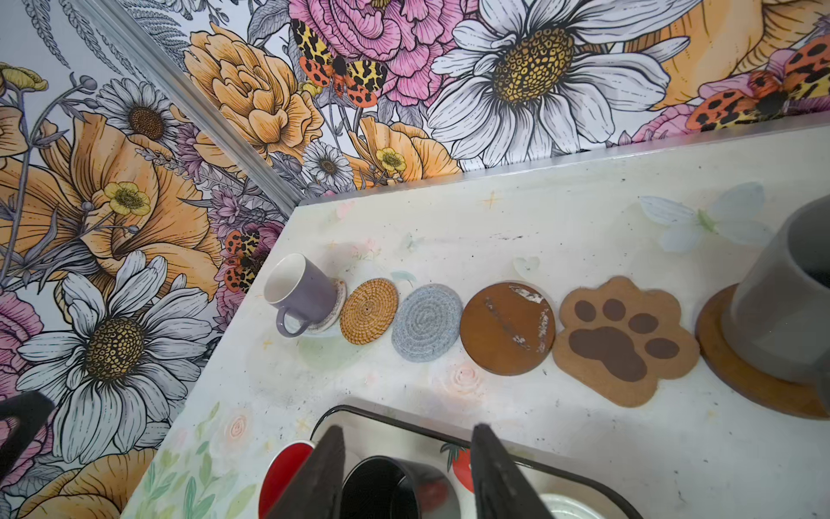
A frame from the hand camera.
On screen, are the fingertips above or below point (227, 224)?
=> The fingertips appear below point (227, 224) in the 2D image.
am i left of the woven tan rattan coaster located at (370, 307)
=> no
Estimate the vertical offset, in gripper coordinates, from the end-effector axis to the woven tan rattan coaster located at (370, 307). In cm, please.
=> The up/down offset of the woven tan rattan coaster located at (370, 307) from the tool axis, in the gripper's own frame, is 16.8 centimetres down.
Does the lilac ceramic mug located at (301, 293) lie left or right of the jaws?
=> left
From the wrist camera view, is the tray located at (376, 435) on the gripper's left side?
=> yes
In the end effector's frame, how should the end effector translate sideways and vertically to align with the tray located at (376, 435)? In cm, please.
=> Aligning the claw with the tray located at (376, 435) in the tool frame takes 3.4 centimetres to the left and 23.7 centimetres down.
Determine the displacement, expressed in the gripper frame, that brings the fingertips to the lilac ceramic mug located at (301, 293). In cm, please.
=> The TCP reaches the lilac ceramic mug located at (301, 293) after a tool-frame translation of 15.5 centimetres to the left, 13.5 centimetres down and 32.2 centimetres forward.
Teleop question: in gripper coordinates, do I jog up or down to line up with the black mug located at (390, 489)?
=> In the end effector's frame, the vertical direction toward the black mug located at (390, 489) is down.
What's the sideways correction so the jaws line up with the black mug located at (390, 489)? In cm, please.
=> 1.4 centimetres to the left to line up with the black mug located at (390, 489).
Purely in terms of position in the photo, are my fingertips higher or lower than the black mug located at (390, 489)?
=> In the photo, the fingertips appear higher than the black mug located at (390, 489).
